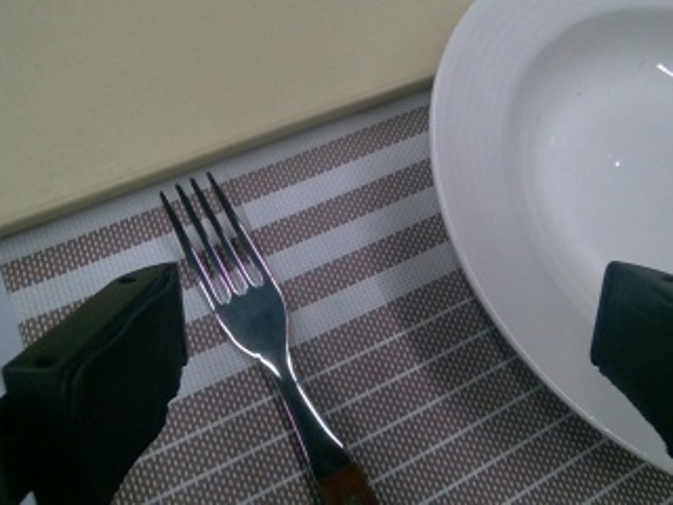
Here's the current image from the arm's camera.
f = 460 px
What's the 3D distance the spot at pixel (533, 219) to the spot at pixel (371, 108)?
Roughly 8.0 centimetres in a straight line.
Let me know the depth of the spot at pixel (192, 329).
The camera is 15.8 centimetres from the spot at pixel (192, 329).
Which is closer: the spot at pixel (341, 59), the spot at pixel (533, 219)?
The closer one is the spot at pixel (533, 219).
Depth reading at the spot at pixel (575, 64)?
Around 18.7 centimetres.
Let me know the depth of the spot at pixel (592, 253).
It's 17.5 centimetres away.
How far is the spot at pixel (371, 108) from where the picture was taken?
Estimated at 19.2 centimetres.
